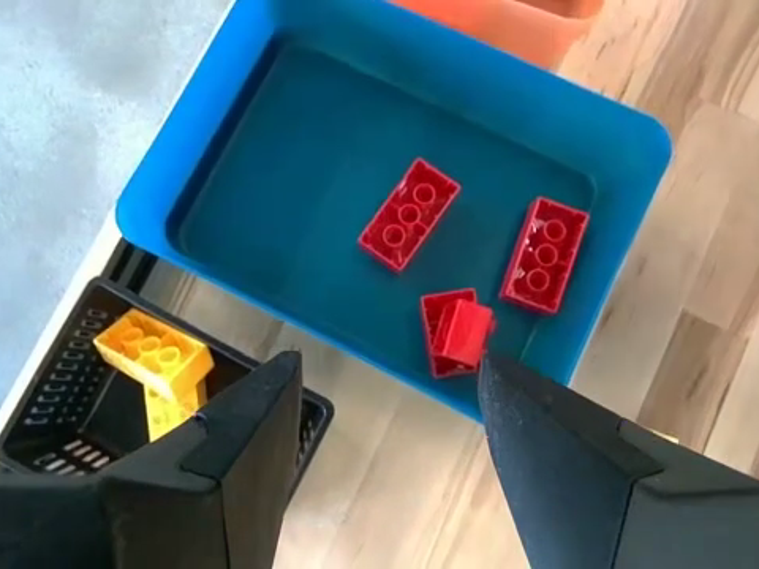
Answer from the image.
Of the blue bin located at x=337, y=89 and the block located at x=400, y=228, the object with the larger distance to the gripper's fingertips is the blue bin.
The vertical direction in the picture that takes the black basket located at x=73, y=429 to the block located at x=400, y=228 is up.
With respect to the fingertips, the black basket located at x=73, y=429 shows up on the left side of the frame.
